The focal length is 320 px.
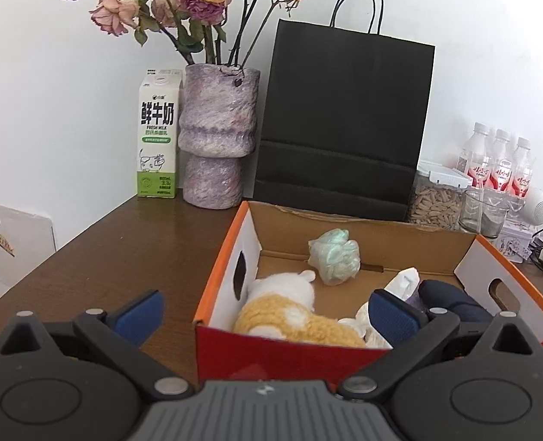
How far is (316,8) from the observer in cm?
49.9

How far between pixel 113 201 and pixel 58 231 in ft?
0.78

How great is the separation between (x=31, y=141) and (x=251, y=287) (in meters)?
0.76

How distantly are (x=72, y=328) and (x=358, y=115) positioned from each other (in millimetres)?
474

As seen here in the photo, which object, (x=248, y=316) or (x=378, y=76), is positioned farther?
(x=378, y=76)

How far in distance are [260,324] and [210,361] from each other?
0.142 feet

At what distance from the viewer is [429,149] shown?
0.57m

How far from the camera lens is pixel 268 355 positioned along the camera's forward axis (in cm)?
18.8

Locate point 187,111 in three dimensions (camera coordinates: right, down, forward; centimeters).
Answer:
(-13.6, -17.6, 48.9)

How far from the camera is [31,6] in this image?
0.52m

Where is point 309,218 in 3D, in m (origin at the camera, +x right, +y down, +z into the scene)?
(0.047, -0.002, 0.396)

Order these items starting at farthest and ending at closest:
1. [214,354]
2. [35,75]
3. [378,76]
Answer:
[35,75], [378,76], [214,354]

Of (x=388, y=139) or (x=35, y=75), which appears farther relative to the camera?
(x=35, y=75)

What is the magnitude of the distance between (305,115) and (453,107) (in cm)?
31.8

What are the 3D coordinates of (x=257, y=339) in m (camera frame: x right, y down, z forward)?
(-0.008, 0.071, 0.183)

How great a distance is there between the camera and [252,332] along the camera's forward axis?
211 millimetres

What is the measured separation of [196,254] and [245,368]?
0.23 meters

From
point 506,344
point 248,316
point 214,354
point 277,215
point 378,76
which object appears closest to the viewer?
point 506,344

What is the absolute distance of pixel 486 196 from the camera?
1.599ft

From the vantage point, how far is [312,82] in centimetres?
46.0

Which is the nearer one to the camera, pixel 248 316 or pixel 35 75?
pixel 248 316

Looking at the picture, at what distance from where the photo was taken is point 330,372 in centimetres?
19.2

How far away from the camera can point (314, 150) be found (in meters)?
0.49
